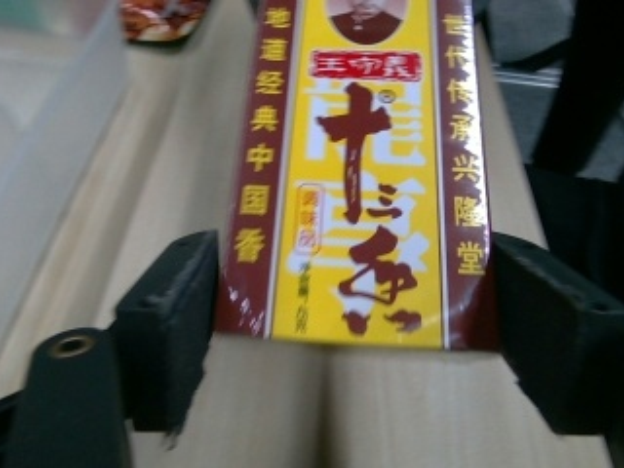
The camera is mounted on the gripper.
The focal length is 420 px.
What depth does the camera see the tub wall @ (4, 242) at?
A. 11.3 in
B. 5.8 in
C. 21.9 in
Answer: B
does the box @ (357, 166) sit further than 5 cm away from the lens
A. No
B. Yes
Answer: B
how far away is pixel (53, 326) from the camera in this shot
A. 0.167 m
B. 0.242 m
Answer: A
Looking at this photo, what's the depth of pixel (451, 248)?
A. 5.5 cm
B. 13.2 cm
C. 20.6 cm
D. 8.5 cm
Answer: D
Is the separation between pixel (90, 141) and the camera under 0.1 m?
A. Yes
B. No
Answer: B
